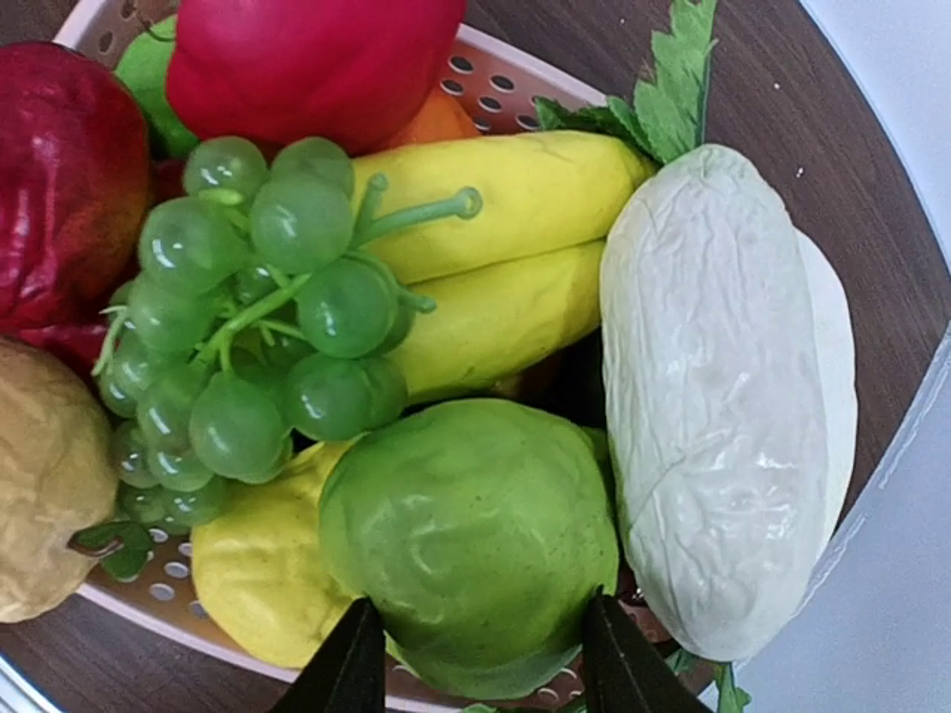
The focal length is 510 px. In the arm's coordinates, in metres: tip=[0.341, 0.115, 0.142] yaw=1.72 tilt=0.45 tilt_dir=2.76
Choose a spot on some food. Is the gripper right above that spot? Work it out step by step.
Food: pixel (467, 511)
Going straight down, the gripper lands at: (490, 623)
Offset right in the image ≈ -0.006 m
Offset up in the image ≈ 0.028 m
Image right, in the arm's axes = (cos(yaw), sin(yaw)) = (cos(1.72), sin(1.72)) = (-0.149, 0.989)
Image up, in the arm's axes = (-sin(yaw), cos(yaw)) = (-0.989, -0.149)
Move = offset right × image right + offset up × image up = -0.006 × (-0.149, 0.989) + 0.028 × (-0.989, -0.149) = (-0.027, -0.010) m
Target = tip + move = (0.341, 0.115) + (-0.027, -0.010) = (0.314, 0.105) m
Length of the move = √((-0.027)² + (-0.010)²) = 0.029 m
Lined up (within 0.02 m)? 0.029 ≥ 0.02, so no
